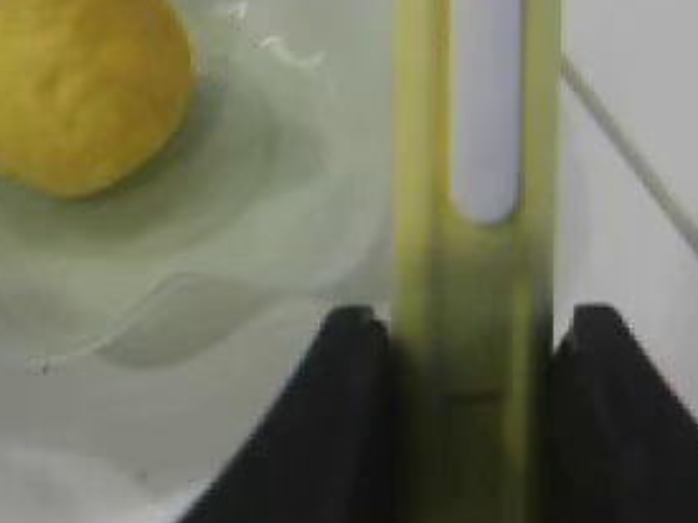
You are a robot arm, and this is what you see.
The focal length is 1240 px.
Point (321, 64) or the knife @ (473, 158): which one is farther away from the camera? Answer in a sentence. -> Of point (321, 64) and the knife @ (473, 158), the camera is farther from point (321, 64).
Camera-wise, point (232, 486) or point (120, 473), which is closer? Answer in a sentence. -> Of point (232, 486) and point (120, 473), the one in front from the camera's view is point (232, 486).
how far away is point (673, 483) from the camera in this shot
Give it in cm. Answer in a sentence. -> The distance from the camera to point (673, 483) is 9 centimeters.
